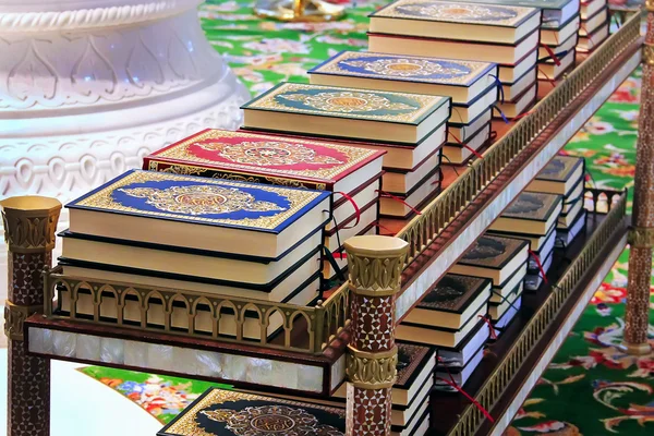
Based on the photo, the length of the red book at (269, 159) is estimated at 0.2 meters.
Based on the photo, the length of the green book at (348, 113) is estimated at 0.2 meters.
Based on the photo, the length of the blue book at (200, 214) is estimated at 0.2 meters.
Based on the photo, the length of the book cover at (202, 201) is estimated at 0.2 meters.
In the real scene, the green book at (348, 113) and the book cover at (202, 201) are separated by 0.4 meters, point to point.
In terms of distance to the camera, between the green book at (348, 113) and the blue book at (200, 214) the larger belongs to the green book.
